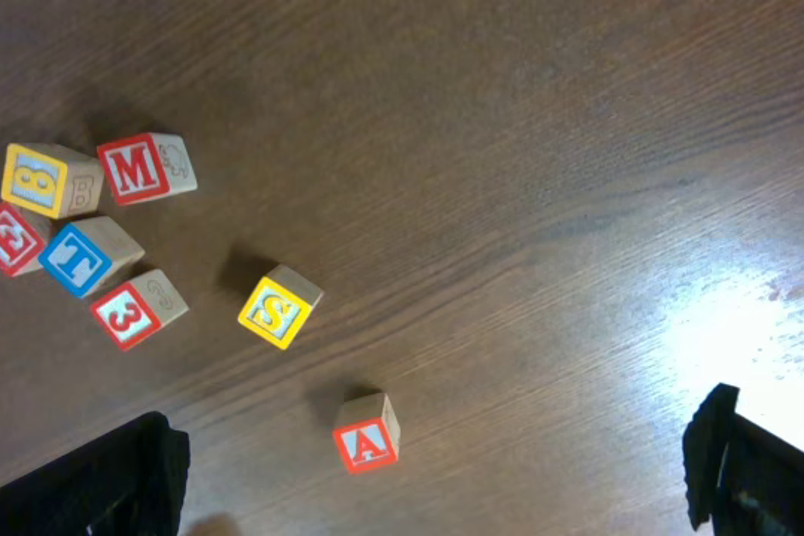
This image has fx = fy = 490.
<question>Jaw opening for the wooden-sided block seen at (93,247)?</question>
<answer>About 4.1 cm</answer>
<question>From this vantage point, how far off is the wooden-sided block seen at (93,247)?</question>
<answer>About 25.1 cm</answer>
